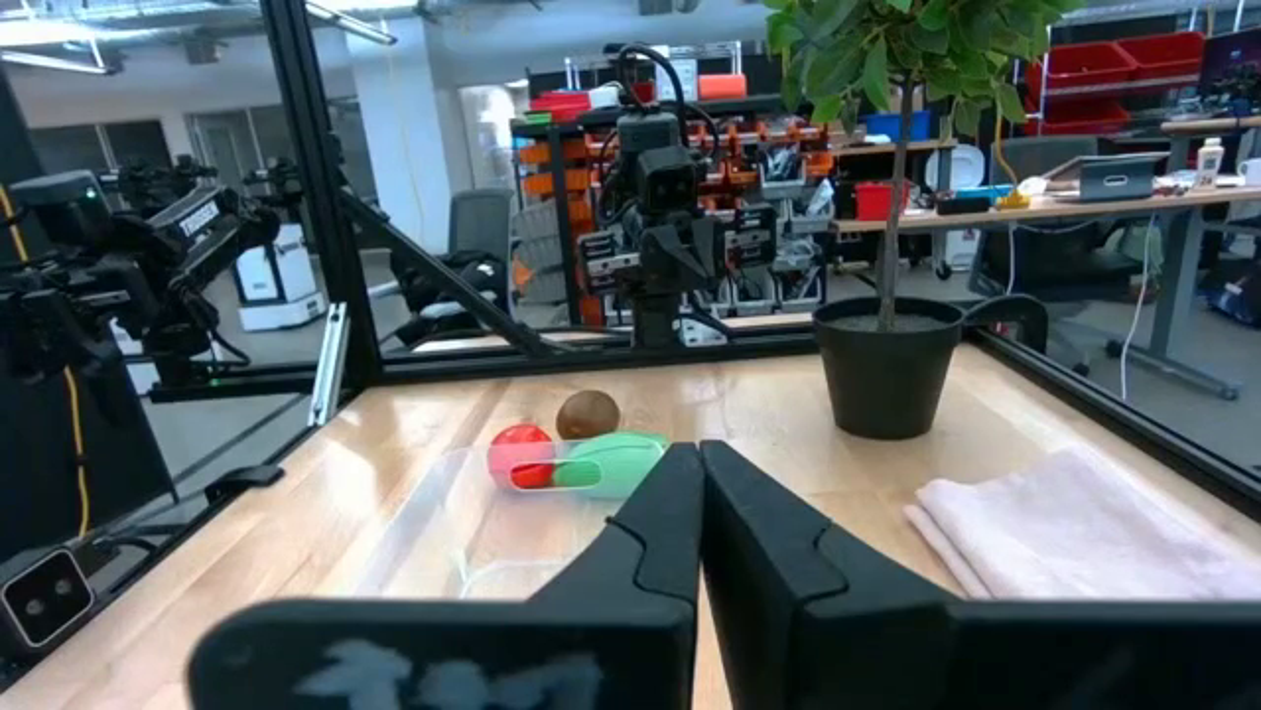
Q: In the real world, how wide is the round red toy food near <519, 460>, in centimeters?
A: I'd put it at 5.1 cm.
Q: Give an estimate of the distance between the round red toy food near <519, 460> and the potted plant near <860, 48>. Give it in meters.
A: My estimate is 0.365 m.
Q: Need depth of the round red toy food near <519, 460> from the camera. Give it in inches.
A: Depth: 19.0 in.
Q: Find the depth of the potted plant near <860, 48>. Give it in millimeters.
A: Depth: 396 mm.
